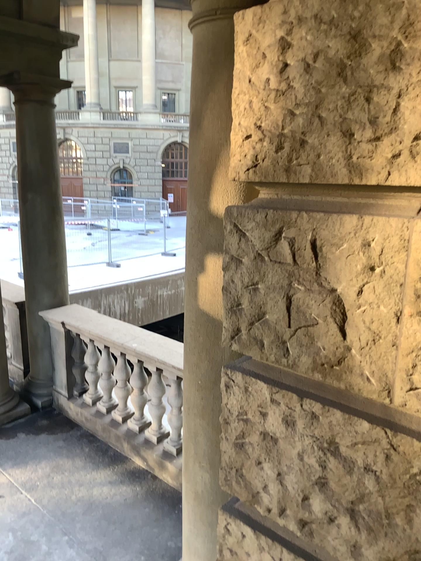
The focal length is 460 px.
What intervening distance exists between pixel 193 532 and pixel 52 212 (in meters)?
3.21

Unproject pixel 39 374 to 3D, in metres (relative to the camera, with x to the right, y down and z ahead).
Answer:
(-1.77, 1.05, 4.84)

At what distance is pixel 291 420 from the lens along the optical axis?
1326 mm

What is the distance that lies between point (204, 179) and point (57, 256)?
9.87 feet

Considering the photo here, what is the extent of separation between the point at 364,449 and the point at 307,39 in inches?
40.4

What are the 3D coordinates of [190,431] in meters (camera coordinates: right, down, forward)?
(-0.09, 0.75, 2.20)

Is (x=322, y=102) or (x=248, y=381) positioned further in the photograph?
(x=248, y=381)

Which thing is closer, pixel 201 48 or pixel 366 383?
pixel 366 383

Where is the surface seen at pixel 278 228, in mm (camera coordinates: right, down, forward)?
(186, -126, 1256)

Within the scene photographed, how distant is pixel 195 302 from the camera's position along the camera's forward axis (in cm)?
204

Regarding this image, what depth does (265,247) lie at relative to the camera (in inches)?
50.8

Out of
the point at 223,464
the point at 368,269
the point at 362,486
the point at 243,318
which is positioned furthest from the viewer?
the point at 223,464

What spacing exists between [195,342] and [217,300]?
253mm

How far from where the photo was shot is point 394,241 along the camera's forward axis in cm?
104

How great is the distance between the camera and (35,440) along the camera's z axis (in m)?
4.06

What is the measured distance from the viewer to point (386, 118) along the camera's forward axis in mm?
1020

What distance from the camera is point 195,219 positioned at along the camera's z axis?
1.98 metres

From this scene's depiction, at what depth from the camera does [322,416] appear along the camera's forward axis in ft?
4.11

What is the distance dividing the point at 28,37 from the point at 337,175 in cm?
386

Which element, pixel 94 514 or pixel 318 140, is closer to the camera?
pixel 318 140

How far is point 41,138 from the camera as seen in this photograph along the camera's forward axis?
4266 millimetres

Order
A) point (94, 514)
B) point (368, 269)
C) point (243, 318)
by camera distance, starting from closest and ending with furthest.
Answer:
point (368, 269), point (243, 318), point (94, 514)

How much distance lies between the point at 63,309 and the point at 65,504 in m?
1.80
